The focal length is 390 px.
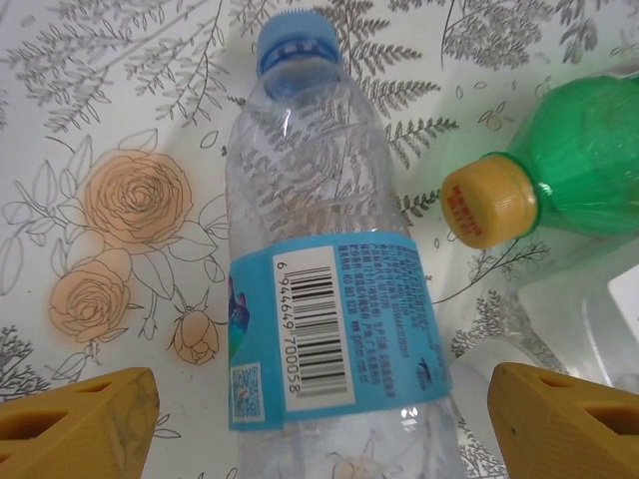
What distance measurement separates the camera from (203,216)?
0.500 ft

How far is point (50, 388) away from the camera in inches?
5.25

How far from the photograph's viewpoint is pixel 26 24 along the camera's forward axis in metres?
0.15

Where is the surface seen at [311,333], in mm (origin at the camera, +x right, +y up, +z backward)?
(-1, -19, -80)

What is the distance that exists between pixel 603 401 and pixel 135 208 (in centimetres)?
14.9

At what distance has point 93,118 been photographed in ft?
0.50

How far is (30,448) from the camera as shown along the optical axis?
2.33 inches

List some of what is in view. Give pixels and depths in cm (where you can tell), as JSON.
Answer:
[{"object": "boxy container", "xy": [588, 310], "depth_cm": 13.4}, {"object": "green bottle", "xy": [588, 160], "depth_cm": 12.8}, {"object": "clear bottle", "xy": [319, 249]}]

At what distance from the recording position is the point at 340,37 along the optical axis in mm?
177

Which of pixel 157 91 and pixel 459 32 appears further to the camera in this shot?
pixel 459 32

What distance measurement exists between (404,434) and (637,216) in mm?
122

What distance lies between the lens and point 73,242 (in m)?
0.14

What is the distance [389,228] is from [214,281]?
0.08 meters

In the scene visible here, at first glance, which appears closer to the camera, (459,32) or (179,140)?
(179,140)

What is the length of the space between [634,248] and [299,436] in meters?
0.14

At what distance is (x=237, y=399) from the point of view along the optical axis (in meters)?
0.09

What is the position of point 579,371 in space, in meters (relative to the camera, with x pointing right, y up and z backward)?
(0.096, -0.048, -0.141)

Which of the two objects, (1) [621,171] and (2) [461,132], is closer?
(1) [621,171]
